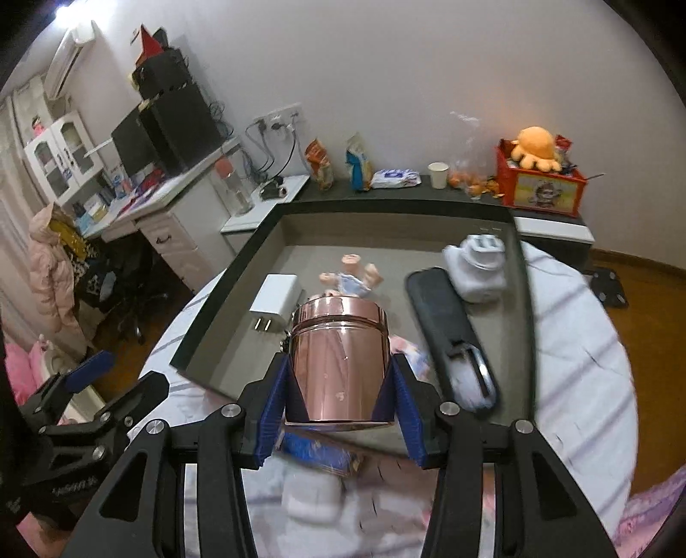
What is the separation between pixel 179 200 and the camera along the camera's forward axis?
837mm

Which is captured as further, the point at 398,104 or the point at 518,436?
the point at 398,104

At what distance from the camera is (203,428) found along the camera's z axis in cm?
6.5

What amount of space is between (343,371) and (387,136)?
1.066m

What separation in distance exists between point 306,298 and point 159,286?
6.037 ft

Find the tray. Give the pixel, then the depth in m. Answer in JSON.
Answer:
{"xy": [223, 301], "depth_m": 0.257}

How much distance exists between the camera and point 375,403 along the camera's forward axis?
9.0 cm

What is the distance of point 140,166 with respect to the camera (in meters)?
1.088

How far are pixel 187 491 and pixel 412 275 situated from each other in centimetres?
30.6

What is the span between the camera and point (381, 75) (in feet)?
2.334

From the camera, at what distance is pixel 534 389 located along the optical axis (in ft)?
0.395

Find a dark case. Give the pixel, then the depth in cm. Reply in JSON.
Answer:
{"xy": [450, 326], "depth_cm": 20.2}

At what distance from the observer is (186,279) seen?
1161 mm

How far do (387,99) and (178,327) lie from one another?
99.4 centimetres

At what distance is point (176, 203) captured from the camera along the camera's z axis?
32.39 inches

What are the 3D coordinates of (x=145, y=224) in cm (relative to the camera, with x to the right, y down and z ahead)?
(-82.5, -29.8, 88.3)

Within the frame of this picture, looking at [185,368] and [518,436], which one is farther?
[185,368]

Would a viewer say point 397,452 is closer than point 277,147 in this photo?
Yes

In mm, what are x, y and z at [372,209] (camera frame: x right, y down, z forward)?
(39, -94, 282)
